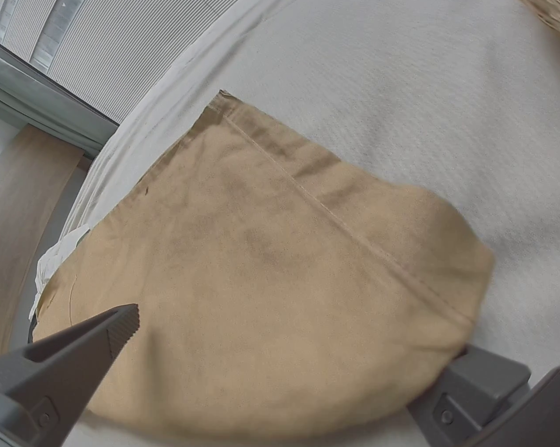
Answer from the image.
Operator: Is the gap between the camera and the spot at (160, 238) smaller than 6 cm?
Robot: no
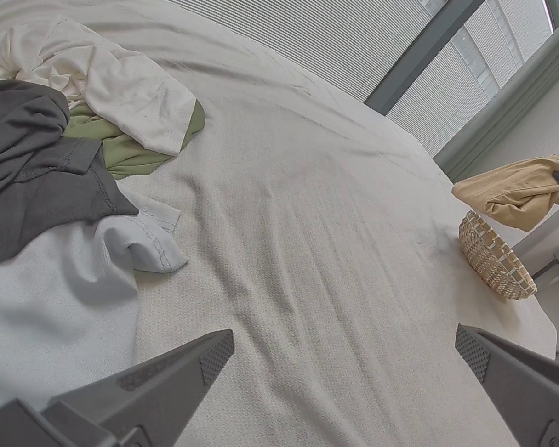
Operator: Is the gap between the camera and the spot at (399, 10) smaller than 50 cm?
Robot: no
